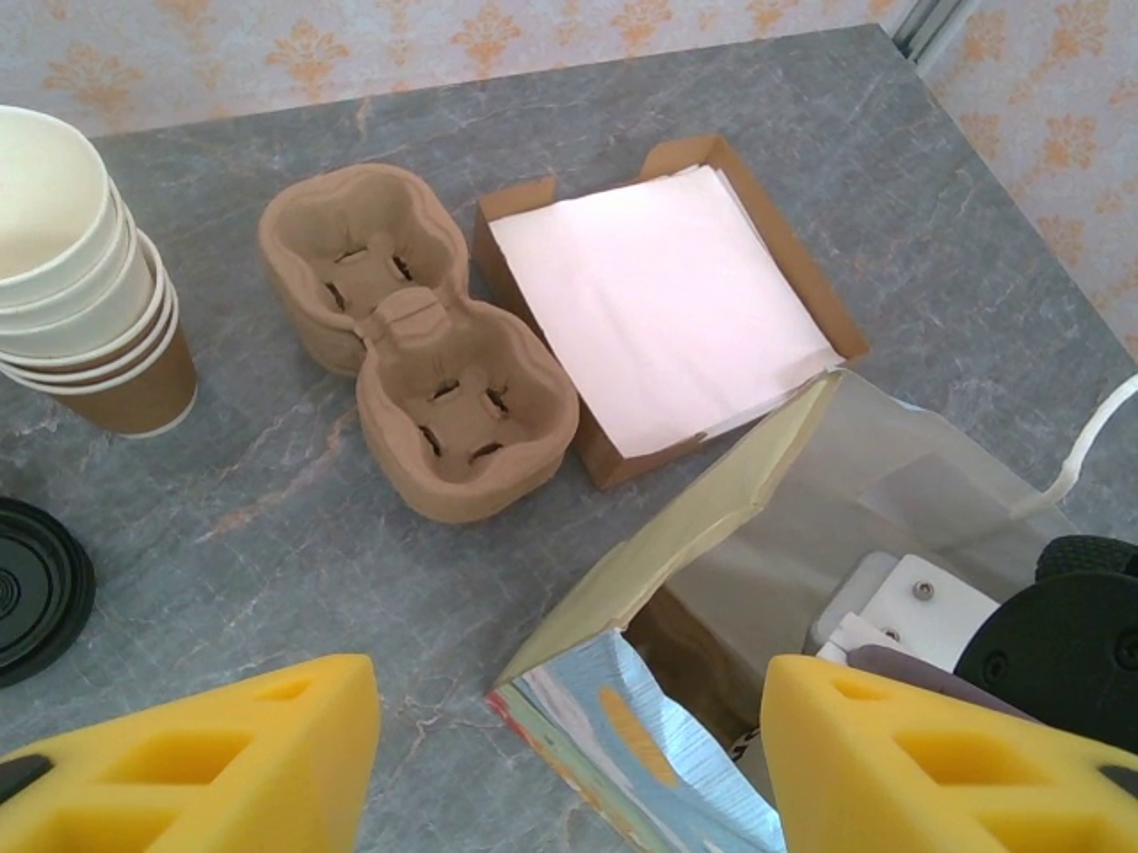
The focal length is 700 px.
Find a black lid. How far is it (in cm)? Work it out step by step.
Location: (45, 567)
Edge pixels: (47, 514), (47, 665)
Apparent span = 665 - 514 = 151 px
Physical span ≈ 7.4 cm
Depth = focal length × physical span / apparent span = 700 × 7.4 / 151 = 34.3 cm
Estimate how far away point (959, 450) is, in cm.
21.4
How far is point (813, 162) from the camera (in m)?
0.628
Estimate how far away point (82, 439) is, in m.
0.414
